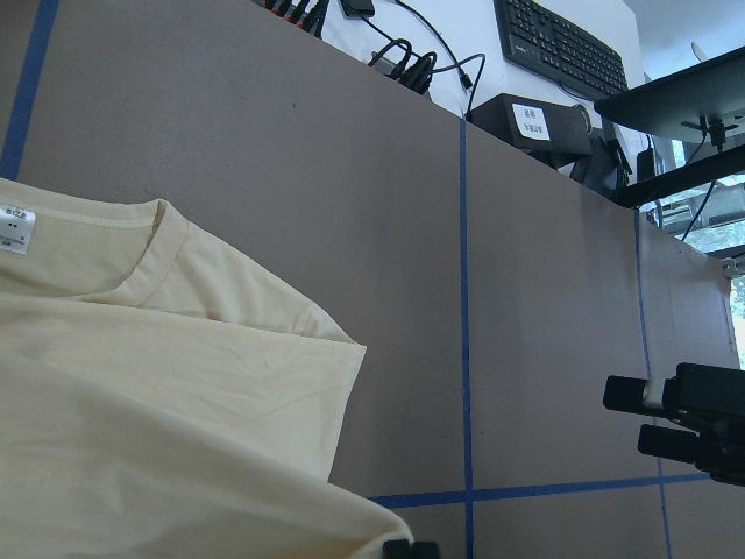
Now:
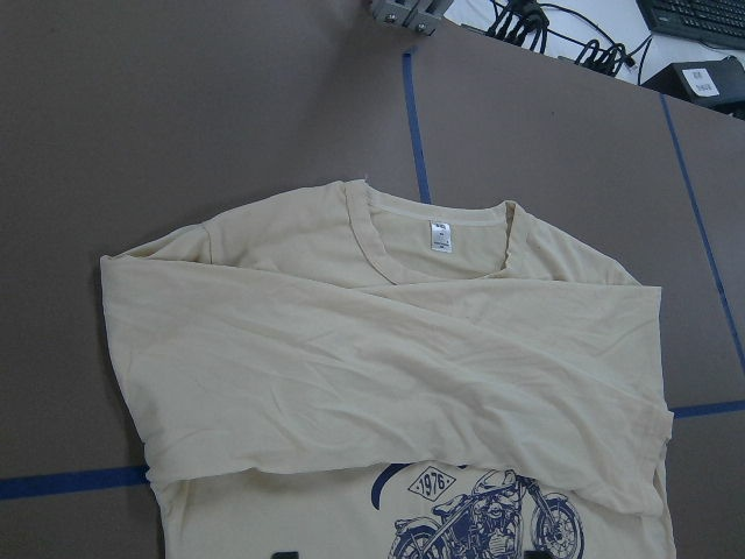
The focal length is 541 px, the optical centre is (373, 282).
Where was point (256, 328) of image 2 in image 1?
out of view
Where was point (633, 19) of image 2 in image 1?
[488, 40]
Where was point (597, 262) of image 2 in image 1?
[287, 302]
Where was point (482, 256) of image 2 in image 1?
[86, 269]
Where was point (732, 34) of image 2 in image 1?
[594, 85]
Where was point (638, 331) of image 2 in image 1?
[316, 398]
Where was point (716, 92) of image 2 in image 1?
[546, 137]
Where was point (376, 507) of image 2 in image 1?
out of view
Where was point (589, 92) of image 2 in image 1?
[359, 94]
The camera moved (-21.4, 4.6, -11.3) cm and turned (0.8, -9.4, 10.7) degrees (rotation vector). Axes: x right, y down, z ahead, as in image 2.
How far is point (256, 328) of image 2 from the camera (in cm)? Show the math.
In image 1: out of view, so can't triangulate
Estimated depth ≈ 35.0 cm
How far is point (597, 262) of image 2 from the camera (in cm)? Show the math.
In image 1: (287, 302)
Lens distortion: small
Without the rotation = (287, 302) rotated by (-0.8, 9.4, -10.7) degrees = (382, 316)
Parallax in x = 382 - 597 = -215 px
Pixels from centre = 382 - 373 = 9 px
Depth = (focal length · move right - pixels from centre · move ahead) / parallax = (541 · (-21.4) - 9 · (-11.3)) / (-215) = (-11577.4 - (-101.7)) / (-215) = -11475.7 / (-215) = 53.4 cm
